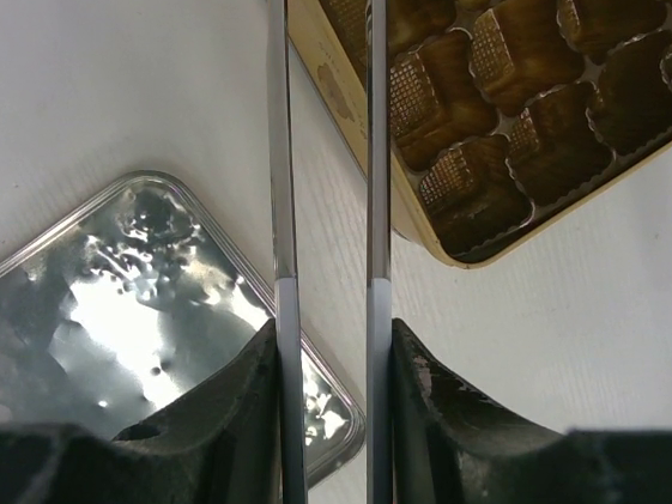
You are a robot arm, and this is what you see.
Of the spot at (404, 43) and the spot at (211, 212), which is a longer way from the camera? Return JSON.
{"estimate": "spot at (211, 212)"}
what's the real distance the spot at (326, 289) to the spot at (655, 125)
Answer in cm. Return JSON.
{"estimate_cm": 16.7}
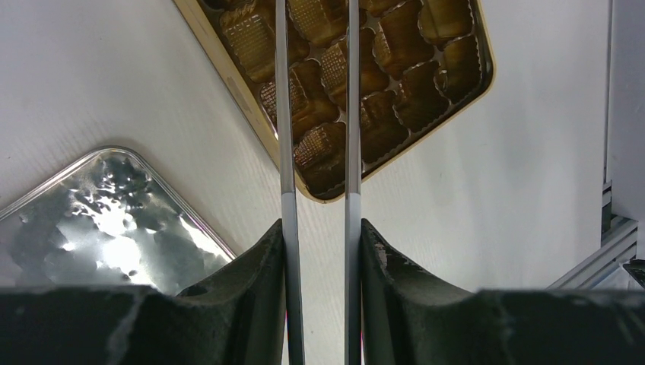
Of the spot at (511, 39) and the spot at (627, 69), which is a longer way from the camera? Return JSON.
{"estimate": "spot at (627, 69)"}
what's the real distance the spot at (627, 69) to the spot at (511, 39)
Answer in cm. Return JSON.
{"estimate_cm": 23.6}
